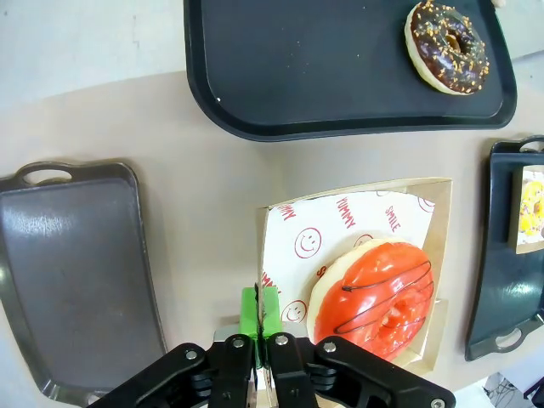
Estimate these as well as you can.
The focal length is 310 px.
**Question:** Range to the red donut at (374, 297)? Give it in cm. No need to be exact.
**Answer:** 15 cm

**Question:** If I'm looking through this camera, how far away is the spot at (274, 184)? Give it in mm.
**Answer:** 379 mm

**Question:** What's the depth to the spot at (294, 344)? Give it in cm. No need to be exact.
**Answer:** 10 cm

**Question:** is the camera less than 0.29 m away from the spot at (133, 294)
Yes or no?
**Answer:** no

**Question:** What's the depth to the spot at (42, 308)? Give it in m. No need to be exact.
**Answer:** 0.37 m

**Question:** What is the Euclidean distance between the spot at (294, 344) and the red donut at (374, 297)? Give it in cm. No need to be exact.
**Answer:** 7 cm

